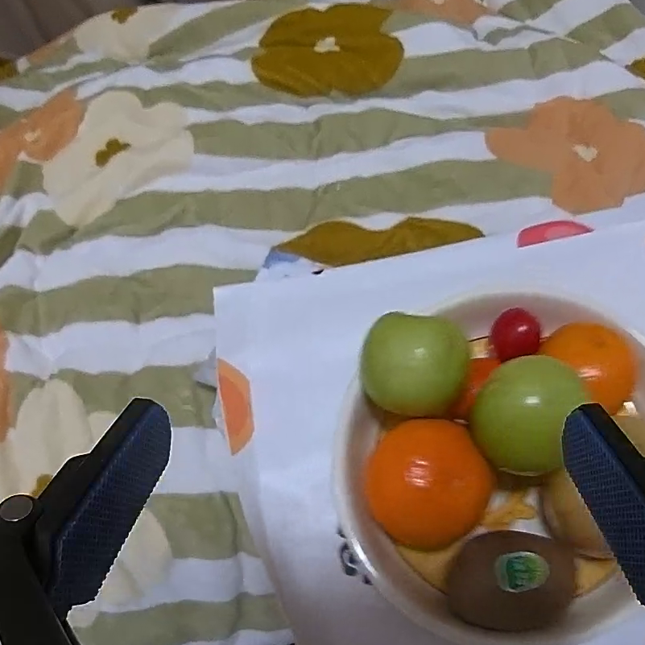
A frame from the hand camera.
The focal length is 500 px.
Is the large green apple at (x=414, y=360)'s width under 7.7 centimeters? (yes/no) yes
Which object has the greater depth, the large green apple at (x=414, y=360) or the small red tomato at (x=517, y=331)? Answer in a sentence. Between the large green apple at (x=414, y=360) and the small red tomato at (x=517, y=331), the greater distance from the camera belongs to the small red tomato.
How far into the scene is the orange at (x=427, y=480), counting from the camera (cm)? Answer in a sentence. The orange at (x=427, y=480) is at a depth of 19.3 centimeters.
